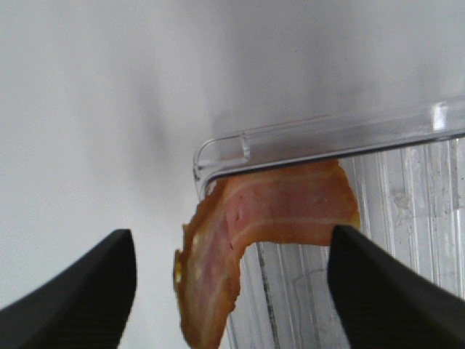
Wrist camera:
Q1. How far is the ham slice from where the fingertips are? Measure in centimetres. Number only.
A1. 7

